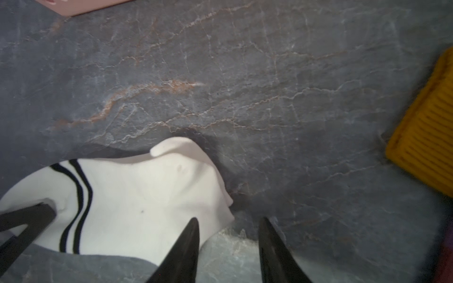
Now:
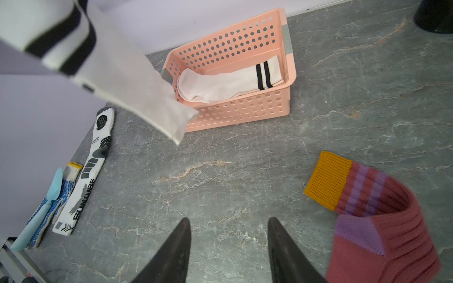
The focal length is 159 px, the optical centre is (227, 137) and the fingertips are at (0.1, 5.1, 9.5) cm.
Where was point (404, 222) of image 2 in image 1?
out of view
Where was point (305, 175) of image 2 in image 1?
[388, 113]
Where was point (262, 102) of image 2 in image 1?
out of view
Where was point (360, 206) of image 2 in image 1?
out of view
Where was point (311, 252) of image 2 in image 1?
[383, 272]
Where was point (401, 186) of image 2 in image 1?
out of view
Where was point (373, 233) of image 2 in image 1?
out of view
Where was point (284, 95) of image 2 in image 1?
out of view
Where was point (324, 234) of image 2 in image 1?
[415, 241]
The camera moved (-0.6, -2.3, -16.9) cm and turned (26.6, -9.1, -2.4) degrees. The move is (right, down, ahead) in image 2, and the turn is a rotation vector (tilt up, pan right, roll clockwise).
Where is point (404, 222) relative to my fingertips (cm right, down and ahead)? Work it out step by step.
In image 1: out of view, so can't triangulate
Depth by eye: about 16.8 cm
Right of the camera: about 18.7 cm
Down from the camera: about 8.5 cm
From the fingertips = (right, down, depth) - fingertips = (18.7, 8.5, 16.8) - (0.1, 5.1, 9.5) = (18.6, 3.4, 7.3) cm
If I closed now, would that point be between the fingertips? no
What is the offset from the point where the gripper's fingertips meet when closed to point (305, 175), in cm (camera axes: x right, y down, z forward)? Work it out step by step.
In image 1: (388, 113)
Lens distortion: small
Without the rotation = (388, 113) rotated by (-26.6, 9.1, 2.4) degrees = (461, 201)
Disparity in x = 461 - 305 = 156 px
Pixels from centre = 461 - 227 = 234 px
Depth = (focal length * move right - pixels from centre * move ahead) / disparity = (159 * (-0.6) - 234 * (-16.9)) / 156 = (-95.4 - (-3954.6)) / 156 = 3859.2 / 156 = 24.7 cm
Right of the camera: about 12.2 cm
Down from the camera: about 5.5 cm
From the fingertips = (right, down, depth) - fingertips = (12.2, 5.5, 24.7) - (0.1, 5.1, 9.5) = (12.1, 0.4, 15.2) cm
If I closed now, would that point be between the fingertips? no
